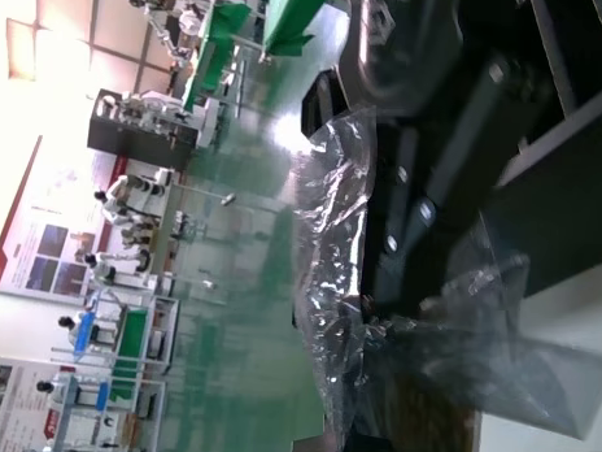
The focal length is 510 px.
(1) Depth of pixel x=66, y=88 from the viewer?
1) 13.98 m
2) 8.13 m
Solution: 2
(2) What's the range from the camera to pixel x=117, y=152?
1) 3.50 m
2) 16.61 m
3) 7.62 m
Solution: 3
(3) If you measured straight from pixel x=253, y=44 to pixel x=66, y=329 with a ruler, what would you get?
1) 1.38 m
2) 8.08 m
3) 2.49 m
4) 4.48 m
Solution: 4
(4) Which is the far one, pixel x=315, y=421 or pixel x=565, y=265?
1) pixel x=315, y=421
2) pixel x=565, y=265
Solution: 1
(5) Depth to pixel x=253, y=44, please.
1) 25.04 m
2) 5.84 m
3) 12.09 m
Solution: 2
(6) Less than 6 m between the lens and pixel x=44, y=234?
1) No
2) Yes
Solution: 1
